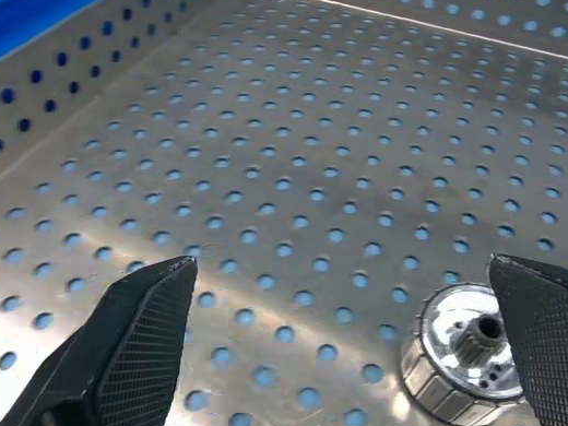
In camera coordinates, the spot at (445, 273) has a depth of 6.9 in.
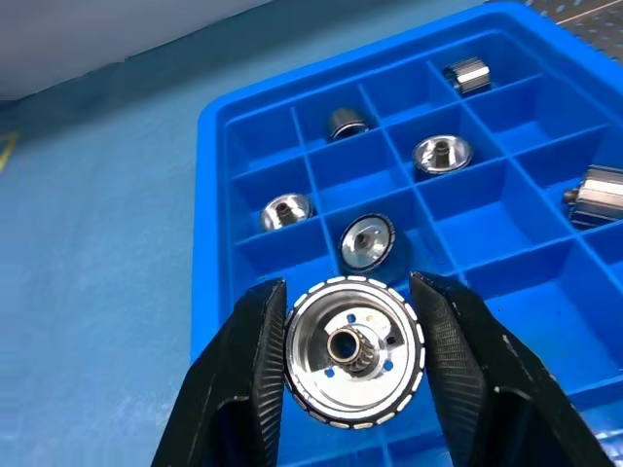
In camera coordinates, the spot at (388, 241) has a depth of 7.7 in.
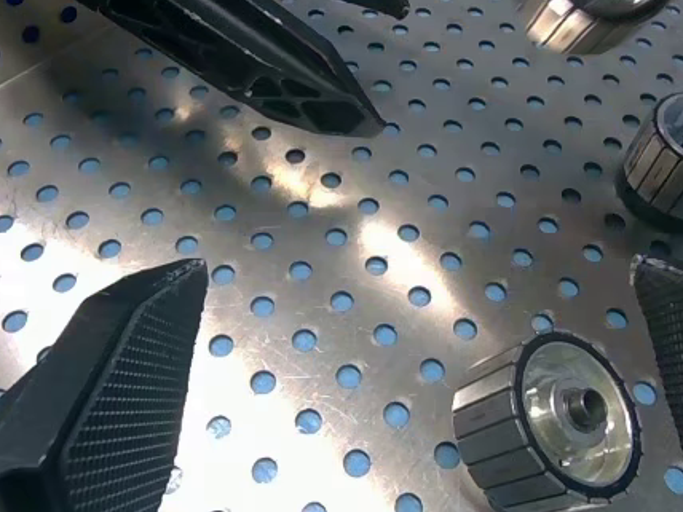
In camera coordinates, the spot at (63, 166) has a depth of 8.0 in.
